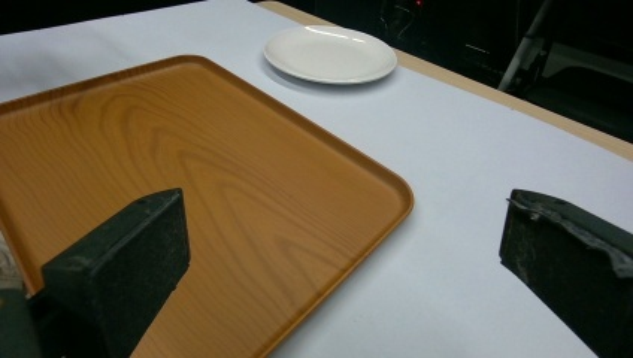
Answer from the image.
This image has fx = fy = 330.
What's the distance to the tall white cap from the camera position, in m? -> Tall white cap not visible
